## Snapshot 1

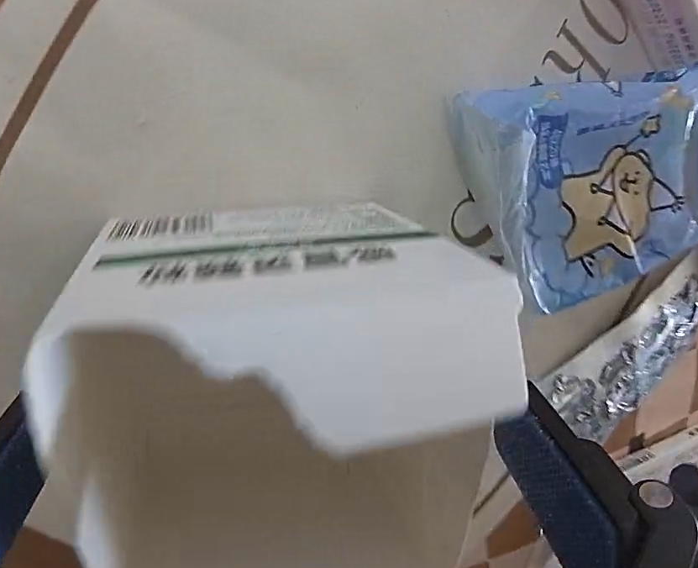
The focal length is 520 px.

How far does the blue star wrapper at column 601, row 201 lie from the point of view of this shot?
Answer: 133 millimetres
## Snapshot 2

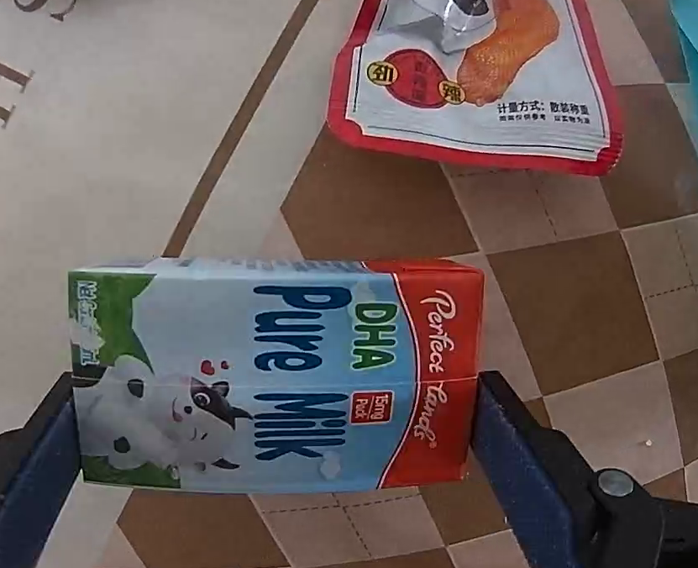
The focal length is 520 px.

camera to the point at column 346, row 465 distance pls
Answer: 115 millimetres
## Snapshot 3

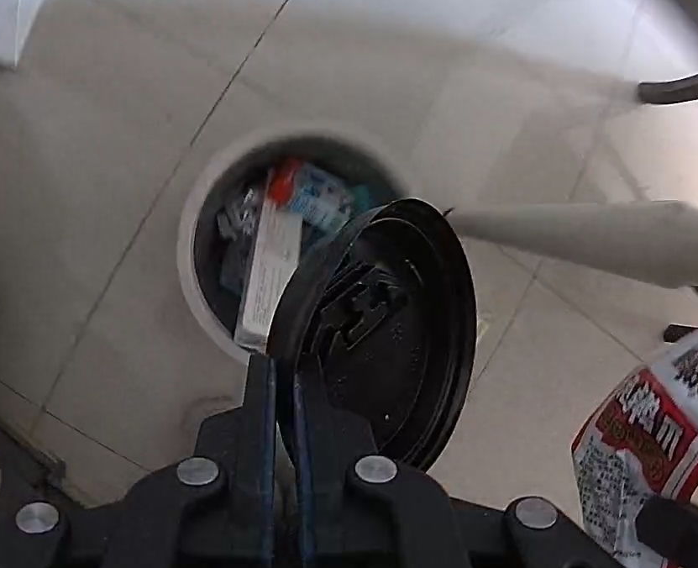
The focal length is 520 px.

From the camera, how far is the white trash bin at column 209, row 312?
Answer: 474 millimetres
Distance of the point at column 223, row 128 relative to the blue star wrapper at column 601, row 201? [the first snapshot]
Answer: 109 millimetres
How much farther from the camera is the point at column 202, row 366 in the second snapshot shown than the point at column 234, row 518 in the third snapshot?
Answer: 33 millimetres
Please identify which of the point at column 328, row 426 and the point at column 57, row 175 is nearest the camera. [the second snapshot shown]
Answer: The point at column 328, row 426
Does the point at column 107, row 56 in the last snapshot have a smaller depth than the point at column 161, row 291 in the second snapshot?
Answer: No
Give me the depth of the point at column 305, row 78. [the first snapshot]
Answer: 137 millimetres
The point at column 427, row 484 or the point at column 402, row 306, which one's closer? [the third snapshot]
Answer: The point at column 427, row 484
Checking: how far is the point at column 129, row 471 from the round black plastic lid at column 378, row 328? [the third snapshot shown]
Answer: 731 millimetres
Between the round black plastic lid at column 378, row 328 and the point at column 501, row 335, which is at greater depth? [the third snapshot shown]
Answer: The point at column 501, row 335
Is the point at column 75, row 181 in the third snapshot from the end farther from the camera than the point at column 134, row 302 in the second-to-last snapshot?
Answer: Yes
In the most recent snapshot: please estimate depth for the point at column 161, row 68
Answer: 673 millimetres
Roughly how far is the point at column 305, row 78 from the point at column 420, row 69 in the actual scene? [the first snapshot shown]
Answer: 36 millimetres
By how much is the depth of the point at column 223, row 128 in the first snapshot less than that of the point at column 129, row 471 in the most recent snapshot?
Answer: 597 millimetres
